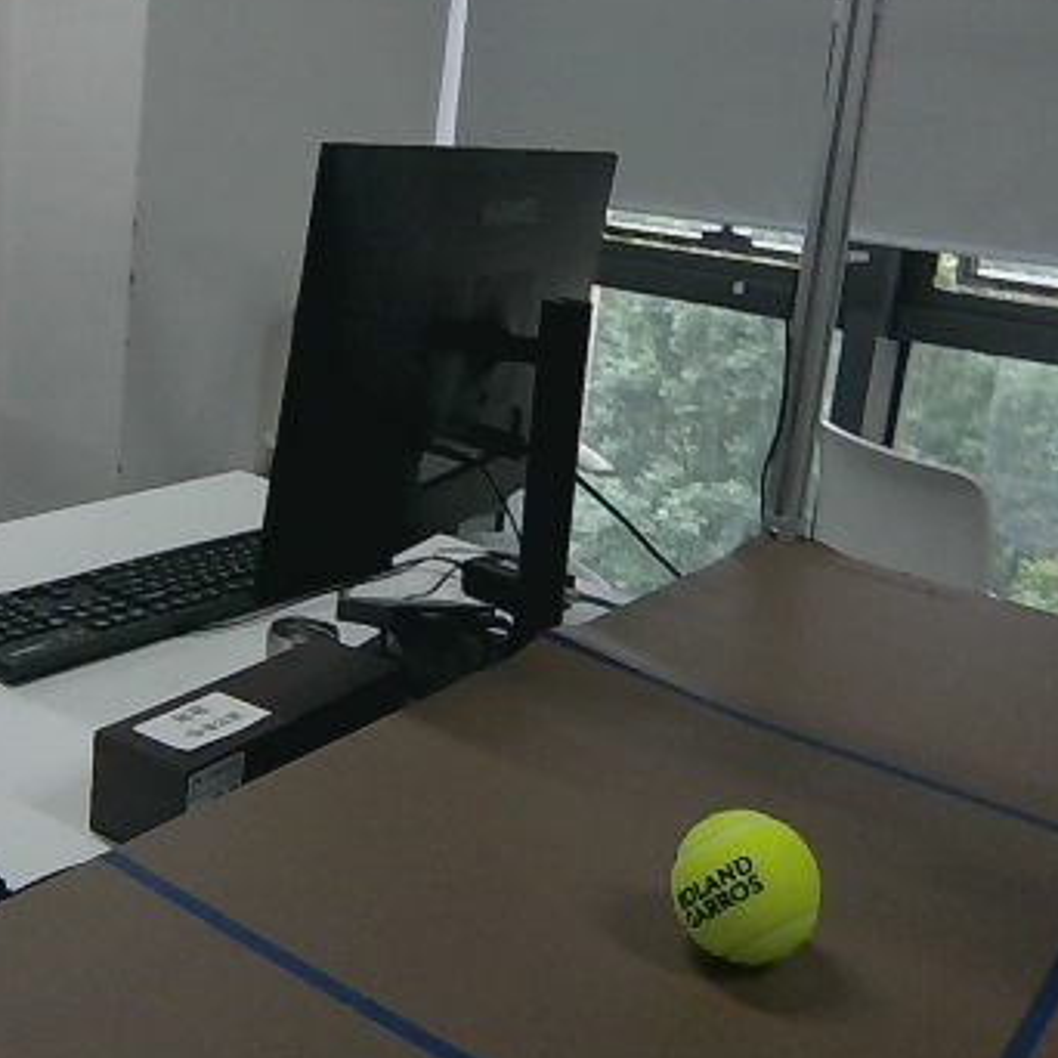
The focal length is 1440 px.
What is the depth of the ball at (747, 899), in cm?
62.9
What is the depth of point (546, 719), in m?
0.910
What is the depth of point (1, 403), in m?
2.494
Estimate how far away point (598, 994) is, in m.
0.639
